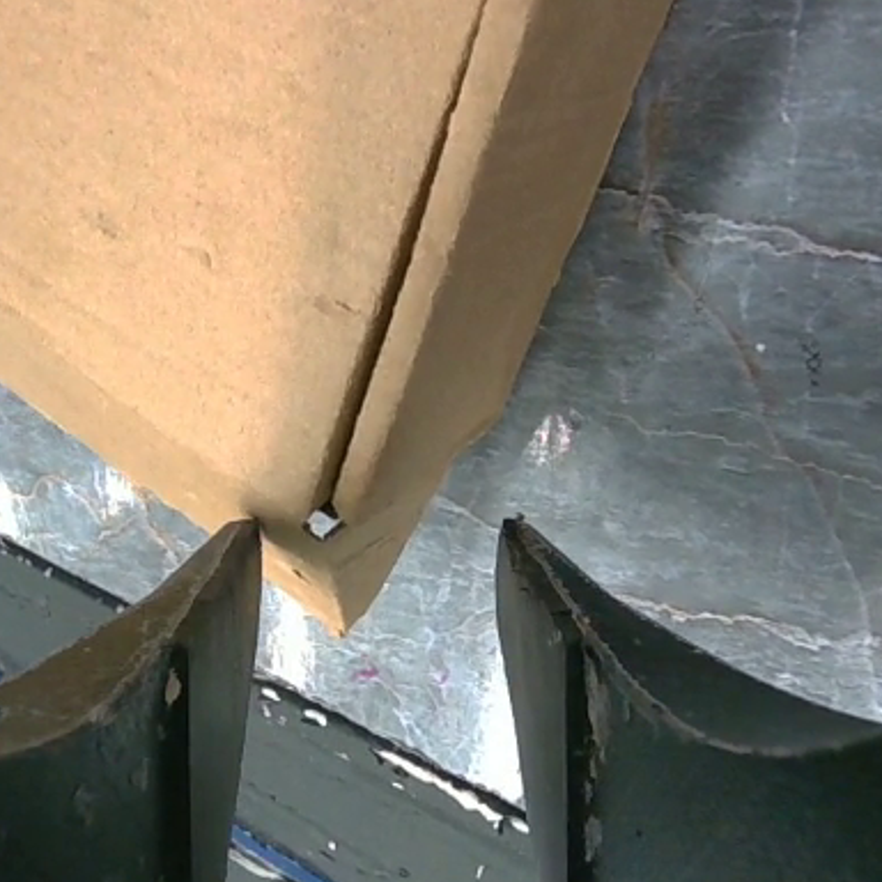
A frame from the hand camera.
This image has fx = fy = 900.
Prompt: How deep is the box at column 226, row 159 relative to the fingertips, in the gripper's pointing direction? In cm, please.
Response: 2.5

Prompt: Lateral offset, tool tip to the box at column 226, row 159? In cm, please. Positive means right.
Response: -1.9

